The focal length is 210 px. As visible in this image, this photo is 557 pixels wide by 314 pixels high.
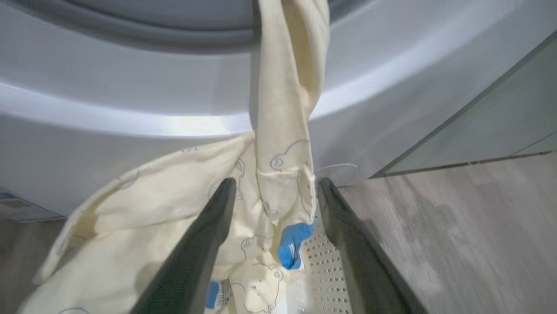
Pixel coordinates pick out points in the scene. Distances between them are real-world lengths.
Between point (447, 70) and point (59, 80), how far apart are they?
0.32m

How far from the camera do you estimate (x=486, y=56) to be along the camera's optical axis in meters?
0.18

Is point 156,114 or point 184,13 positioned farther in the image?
point 156,114

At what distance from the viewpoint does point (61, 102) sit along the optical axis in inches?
6.19

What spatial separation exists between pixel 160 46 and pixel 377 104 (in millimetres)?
196

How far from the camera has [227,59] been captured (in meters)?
0.16

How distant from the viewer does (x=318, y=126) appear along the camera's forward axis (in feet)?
0.74

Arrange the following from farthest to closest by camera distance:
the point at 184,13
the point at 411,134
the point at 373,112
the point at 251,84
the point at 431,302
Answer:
the point at 431,302, the point at 411,134, the point at 373,112, the point at 251,84, the point at 184,13

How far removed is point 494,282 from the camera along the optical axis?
0.46 metres

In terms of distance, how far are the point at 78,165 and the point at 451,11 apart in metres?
0.35

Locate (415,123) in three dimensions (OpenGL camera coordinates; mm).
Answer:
(183, 38, -274)

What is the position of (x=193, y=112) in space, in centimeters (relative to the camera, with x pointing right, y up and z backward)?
(-7.7, 3.7, -19.9)

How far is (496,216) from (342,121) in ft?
2.26

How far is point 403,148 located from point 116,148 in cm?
39.6

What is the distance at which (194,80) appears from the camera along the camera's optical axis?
169 millimetres

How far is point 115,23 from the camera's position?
0.432ft

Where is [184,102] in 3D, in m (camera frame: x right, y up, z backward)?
(-0.080, 0.044, -0.186)

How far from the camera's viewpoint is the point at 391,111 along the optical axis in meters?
0.23

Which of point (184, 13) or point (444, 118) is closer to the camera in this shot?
point (184, 13)

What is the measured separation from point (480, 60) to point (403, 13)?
103mm

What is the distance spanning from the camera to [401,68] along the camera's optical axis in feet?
0.58

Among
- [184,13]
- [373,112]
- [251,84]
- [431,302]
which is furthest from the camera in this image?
[431,302]

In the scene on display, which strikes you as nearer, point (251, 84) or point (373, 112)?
point (251, 84)
